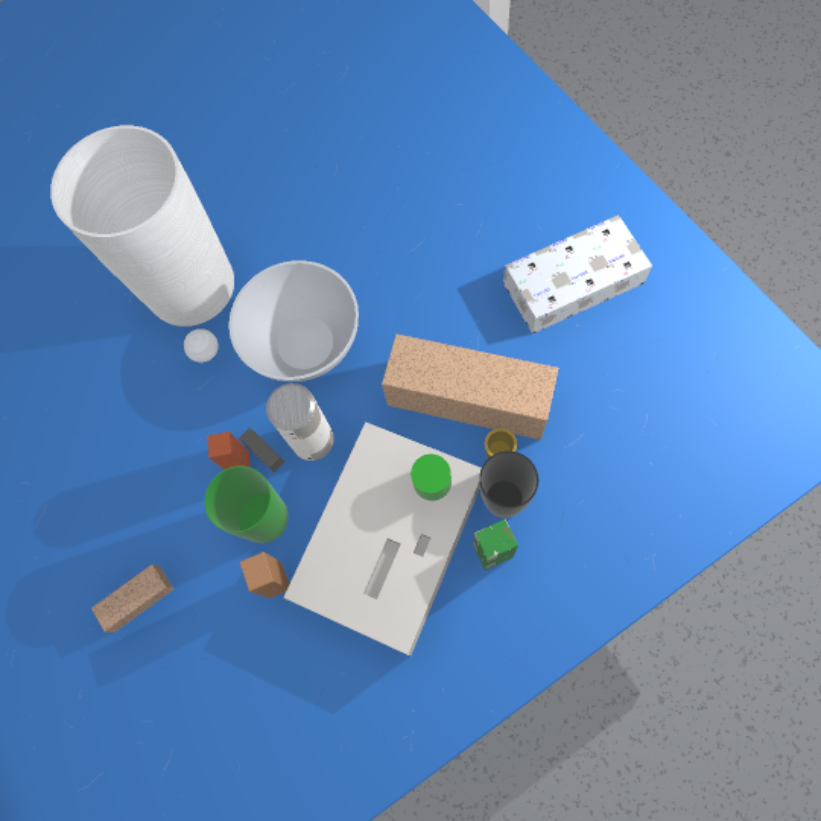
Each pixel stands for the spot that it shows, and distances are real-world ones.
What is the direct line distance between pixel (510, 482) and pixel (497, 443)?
0.05 m
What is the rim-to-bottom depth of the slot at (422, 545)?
0.01 m
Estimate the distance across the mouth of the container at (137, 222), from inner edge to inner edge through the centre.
0.13 m
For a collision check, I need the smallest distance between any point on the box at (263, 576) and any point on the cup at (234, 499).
0.02 m
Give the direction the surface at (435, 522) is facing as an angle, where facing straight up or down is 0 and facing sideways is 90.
0°
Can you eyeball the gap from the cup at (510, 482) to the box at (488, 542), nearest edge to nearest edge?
0.01 m
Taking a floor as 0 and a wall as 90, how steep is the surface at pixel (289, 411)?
0°
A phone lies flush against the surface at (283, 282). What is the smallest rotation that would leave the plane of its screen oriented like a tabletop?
66°
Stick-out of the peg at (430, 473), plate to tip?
0.04 m
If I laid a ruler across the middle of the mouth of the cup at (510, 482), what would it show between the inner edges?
0.06 m
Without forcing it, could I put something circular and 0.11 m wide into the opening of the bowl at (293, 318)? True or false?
true
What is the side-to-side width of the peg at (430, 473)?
0.04 m
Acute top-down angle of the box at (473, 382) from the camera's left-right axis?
15°
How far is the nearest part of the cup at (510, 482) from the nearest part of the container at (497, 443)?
0.01 m
